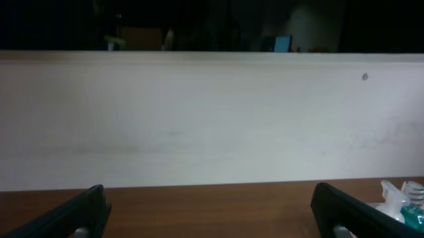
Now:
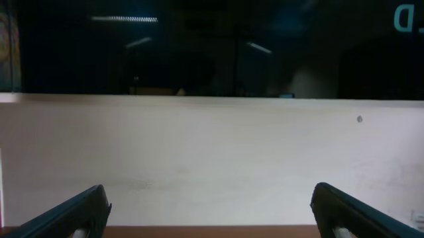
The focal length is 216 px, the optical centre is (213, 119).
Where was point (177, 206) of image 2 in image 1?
[169, 168]
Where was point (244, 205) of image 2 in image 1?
[236, 165]
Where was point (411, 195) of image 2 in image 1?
[401, 152]
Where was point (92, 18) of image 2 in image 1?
out of view
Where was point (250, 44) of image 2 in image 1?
out of view
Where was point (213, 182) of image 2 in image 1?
[205, 144]
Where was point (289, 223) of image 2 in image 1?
[280, 180]
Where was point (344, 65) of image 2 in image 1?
[357, 11]
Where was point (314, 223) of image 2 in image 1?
[304, 180]
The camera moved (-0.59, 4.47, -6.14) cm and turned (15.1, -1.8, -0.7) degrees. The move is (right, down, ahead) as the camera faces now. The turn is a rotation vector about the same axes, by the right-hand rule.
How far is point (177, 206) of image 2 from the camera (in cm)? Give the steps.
Match in image 1: (169, 168)
Lens distortion: small
Without the rotation = (169, 168) rotated by (-15.1, 1.8, 0.7) degrees = (171, 232)
Parallax in y = 232 − 206 = 26 px
Pixels from centre = 232 − 119 = 113 px
Depth = (focal length × move down − pixels from centre × move ahead) ÷ parallax = (216 × 4.47 − 113 × (-6.14)) ÷ 26 = (965.52 − (-693.82)) ÷ 26 = 1659.34 ÷ 26 = 63.8 cm
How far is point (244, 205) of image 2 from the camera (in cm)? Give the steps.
Match in image 1: (236, 165)
Lens distortion: small
Without the rotation = (236, 165) rotated by (-15.1, 1.8, 0.7) degrees = (245, 230)
Parallax in y = 230 − 205 = 25 px
Pixels from centre = 230 − 119 = 111 px
Depth = (focal length × move down − pixels from centre × move ahead) ÷ parallax = (216 × 4.47 − 111 × (-6.14)) ÷ 25 = (965.52 − (-681.54)) ÷ 25 = 1647.06 ÷ 25 = 65.9 cm
